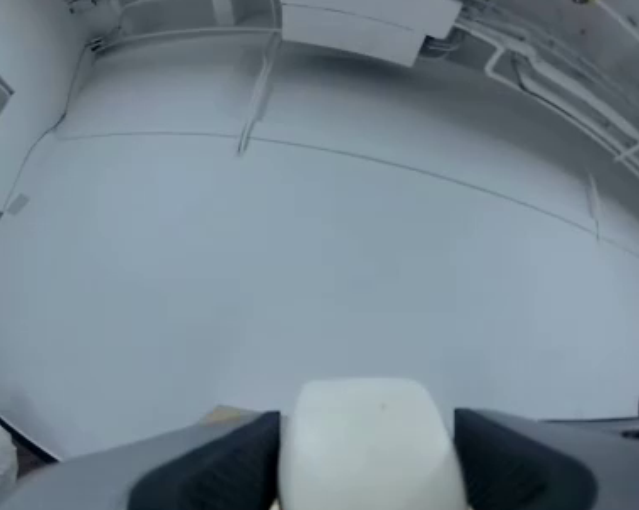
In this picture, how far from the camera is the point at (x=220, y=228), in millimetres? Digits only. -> 1180
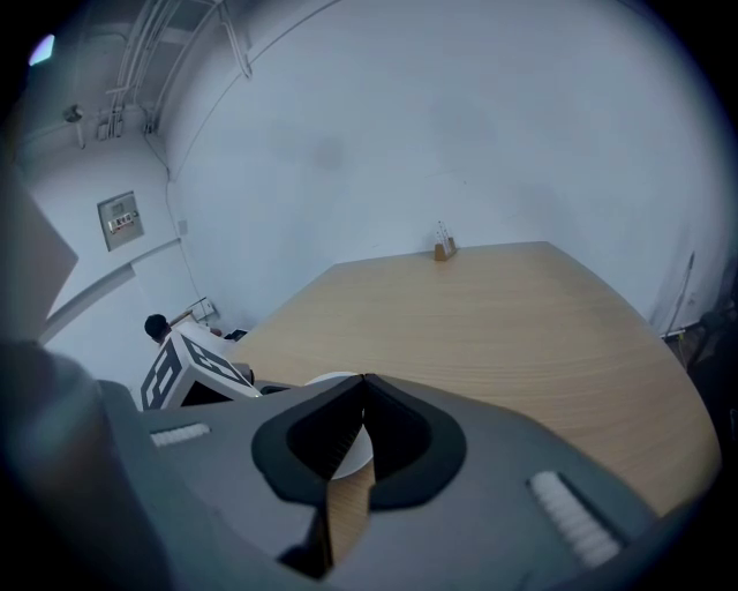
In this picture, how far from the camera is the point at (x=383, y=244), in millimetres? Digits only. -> 722
